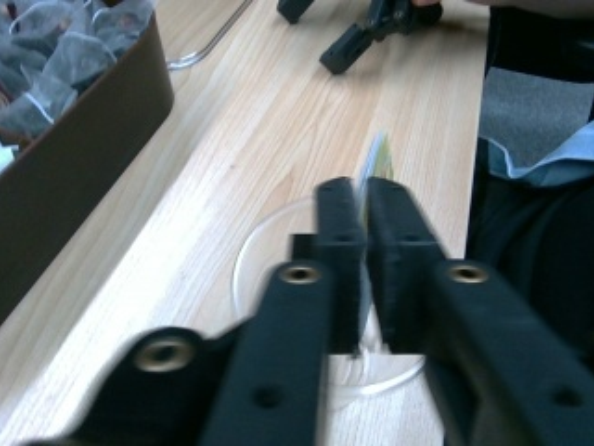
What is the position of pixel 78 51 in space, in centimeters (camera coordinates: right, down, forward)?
(-12.0, -9.5, 23.2)

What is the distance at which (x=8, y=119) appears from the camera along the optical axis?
8.34 inches

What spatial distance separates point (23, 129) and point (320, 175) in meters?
0.165

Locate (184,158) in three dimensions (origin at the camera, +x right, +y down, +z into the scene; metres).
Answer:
(-0.074, -0.043, 0.276)

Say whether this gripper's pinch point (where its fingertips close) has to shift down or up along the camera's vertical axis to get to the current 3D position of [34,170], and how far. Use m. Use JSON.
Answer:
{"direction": "up", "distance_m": 0.027}

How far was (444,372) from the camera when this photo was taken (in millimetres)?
73

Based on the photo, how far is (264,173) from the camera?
0.892 ft

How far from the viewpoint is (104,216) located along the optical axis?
0.815 feet

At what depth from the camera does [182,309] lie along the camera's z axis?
0.718 ft

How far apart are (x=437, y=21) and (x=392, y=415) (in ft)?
1.179

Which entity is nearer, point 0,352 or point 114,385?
point 114,385

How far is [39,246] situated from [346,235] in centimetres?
19.2

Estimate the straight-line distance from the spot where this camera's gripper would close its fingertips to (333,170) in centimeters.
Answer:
17.0

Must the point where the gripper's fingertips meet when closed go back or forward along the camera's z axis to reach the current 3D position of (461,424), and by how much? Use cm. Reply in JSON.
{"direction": "back", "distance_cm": 4.7}

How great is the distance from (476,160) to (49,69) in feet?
1.081

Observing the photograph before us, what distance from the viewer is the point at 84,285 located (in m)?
0.224

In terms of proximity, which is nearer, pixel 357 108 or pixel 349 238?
pixel 349 238

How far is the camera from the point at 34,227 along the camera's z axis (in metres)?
0.211

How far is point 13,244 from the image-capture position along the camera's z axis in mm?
202

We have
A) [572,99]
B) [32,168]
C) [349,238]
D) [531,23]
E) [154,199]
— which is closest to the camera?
[349,238]

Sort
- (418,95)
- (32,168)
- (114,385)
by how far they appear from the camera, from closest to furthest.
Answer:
1. (114,385)
2. (32,168)
3. (418,95)

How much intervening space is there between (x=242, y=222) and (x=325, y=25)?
0.750 ft

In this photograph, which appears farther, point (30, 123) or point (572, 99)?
point (572, 99)

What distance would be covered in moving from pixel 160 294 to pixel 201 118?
0.137 metres

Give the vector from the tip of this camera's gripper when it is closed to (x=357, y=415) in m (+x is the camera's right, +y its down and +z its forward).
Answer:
(0.010, 0.091, 0.082)

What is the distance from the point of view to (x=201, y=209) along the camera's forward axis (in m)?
0.254

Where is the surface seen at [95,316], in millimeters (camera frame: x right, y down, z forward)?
(-103, 48, 215)
